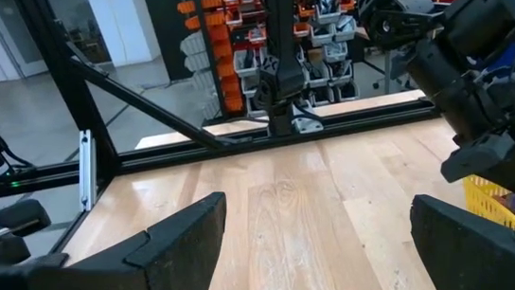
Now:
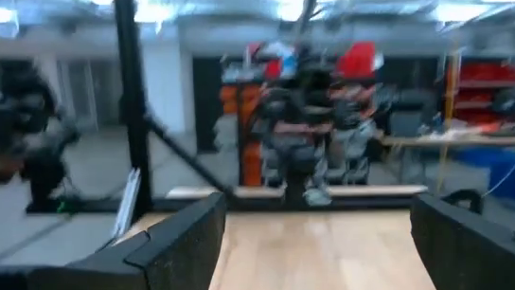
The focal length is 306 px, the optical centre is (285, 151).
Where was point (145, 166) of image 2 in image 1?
[95, 124]
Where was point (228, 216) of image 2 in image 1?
[210, 165]
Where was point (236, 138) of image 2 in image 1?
[206, 57]
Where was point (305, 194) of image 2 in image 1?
[293, 123]
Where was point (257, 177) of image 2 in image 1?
[238, 97]
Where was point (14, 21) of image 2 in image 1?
out of view
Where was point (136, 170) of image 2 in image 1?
[86, 132]
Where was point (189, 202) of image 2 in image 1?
[162, 153]
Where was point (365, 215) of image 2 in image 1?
[364, 137]
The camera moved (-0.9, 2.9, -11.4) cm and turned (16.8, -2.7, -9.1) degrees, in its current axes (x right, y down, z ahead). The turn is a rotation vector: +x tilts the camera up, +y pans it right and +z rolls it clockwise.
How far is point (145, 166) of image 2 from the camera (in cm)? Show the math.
Match in image 1: (95, 124)
Lens distortion: small
With the camera's turn undone = (95, 124) rotated by (-16.8, 2.7, 9.1) degrees = (113, 186)
Parallax in x = 113 − 145 = -32 px
Pixels from centre = 113 − 285 = -172 px
Depth = (focal length × move right − pixels from centre × move ahead) ÷ parallax = (306 × (-0.9) − (-172) × (-11.4)) ÷ (-32) = (-275.4 − 1960.8) ÷ (-32) = -2236.2 ÷ (-32) = 69.9 cm
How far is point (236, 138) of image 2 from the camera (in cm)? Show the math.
Match in image 1: (206, 57)
Lens distortion: small
With the camera's turn undone = (206, 57) rotated by (-16.8, 2.7, 9.1) degrees = (233, 140)
Parallax in x = 233 − 236 = -3 px, too small to triangulate
Estimated depth ≈ 272.1 cm
